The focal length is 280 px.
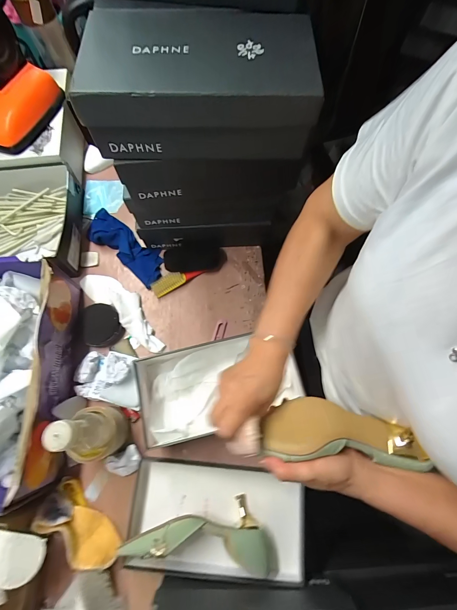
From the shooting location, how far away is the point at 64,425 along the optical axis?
0.39 meters

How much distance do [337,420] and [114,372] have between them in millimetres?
424

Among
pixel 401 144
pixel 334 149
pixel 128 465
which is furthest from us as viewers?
pixel 334 149

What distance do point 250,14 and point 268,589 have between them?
2.732 ft

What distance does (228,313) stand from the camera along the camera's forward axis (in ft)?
2.09

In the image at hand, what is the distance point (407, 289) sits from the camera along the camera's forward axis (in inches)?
8.81

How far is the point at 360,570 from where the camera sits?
51.9cm

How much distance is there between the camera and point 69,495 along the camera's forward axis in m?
0.51

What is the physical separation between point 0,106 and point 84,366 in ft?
1.93

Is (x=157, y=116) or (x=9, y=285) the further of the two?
(x=9, y=285)

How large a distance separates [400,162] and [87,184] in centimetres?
74.4

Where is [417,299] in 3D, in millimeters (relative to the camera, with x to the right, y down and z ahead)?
(148, -4, 219)

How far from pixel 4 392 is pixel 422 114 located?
0.66 meters

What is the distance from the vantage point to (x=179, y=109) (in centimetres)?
33.7

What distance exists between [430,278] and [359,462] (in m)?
0.23

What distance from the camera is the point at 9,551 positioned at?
0.40m

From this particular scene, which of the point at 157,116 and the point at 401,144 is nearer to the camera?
the point at 401,144

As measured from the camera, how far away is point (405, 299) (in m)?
0.23

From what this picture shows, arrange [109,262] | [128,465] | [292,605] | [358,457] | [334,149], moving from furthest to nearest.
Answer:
[334,149] → [109,262] → [128,465] → [292,605] → [358,457]

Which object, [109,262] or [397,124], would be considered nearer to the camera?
[397,124]

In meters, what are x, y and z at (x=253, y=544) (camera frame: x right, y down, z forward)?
(0.040, 0.391, 0.456)

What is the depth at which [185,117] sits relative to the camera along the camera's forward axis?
347 millimetres

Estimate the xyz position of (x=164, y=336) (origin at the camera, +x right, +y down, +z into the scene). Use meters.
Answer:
(-0.141, 0.070, 0.619)
